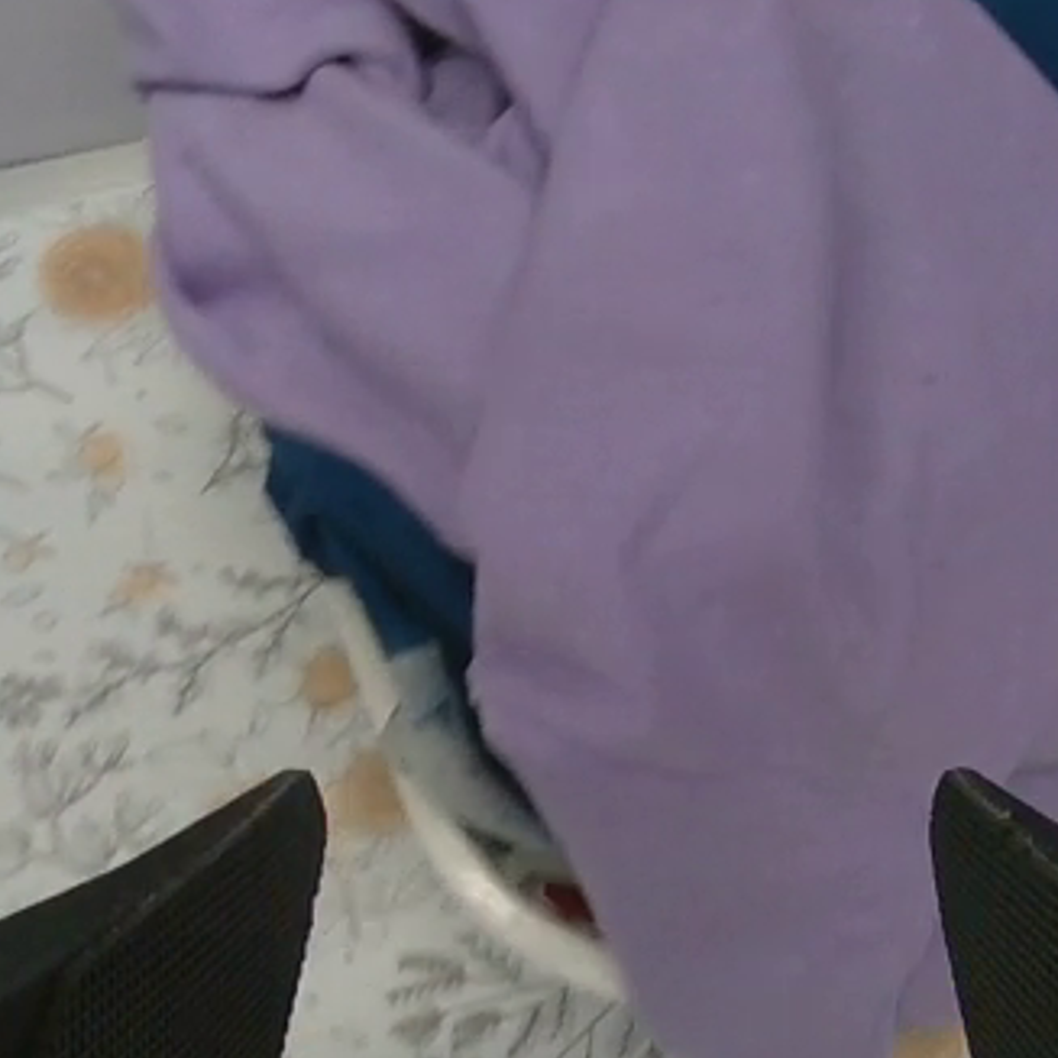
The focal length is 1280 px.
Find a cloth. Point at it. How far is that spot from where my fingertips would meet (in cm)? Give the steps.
Where the fingertips would meet: at (623, 802), depth ≈ 14.9 cm
Cloth: at (587, 205), depth ≈ 23.8 cm
Forward = object depth - fingertip depth = 23.8 - 14.9 = 8.9 cm
Right of the fingertips ≈ -0.8 cm
Down from the fingertips ≈ -10.0 cm
Distance = √(forward² + right² + down²) = √(8.9² + (-0.8)² + (-10.0)²) = 13.4 cm
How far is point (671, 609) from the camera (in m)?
0.230
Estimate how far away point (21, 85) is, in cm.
42.4
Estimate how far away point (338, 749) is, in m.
0.389
